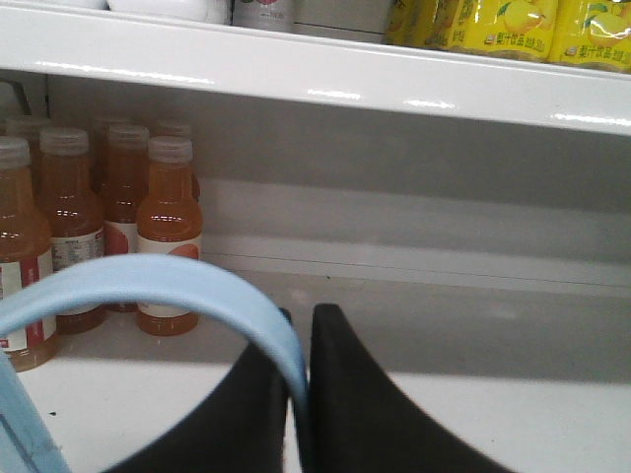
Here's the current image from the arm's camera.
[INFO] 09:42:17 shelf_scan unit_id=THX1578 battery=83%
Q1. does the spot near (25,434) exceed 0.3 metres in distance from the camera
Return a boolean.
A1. false

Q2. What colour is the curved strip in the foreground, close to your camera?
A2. The curved strip is light blue.

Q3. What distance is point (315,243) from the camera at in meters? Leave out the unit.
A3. 0.660

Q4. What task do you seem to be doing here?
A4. You seem to be picking items from a shelf or stocking it, though nothing is clearly being held.

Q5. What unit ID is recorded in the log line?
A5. The recorded unit ID is THX1578.

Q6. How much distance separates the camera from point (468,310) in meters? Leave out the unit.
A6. 0.630

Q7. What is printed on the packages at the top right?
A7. Pictures of round yellow-orange fruit

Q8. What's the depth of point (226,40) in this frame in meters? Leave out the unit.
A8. 0.226

